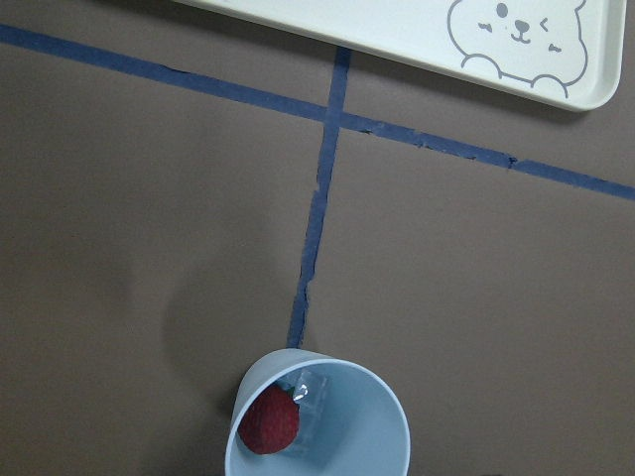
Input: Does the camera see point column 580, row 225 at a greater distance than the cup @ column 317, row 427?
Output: Yes.
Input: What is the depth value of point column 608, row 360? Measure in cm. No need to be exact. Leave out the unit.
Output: 32
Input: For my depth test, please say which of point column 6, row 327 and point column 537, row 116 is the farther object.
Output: point column 537, row 116
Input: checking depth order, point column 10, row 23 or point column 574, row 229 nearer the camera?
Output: point column 10, row 23
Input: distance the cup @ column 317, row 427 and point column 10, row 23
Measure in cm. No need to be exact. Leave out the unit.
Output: 27
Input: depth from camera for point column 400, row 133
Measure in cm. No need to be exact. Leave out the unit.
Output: 29
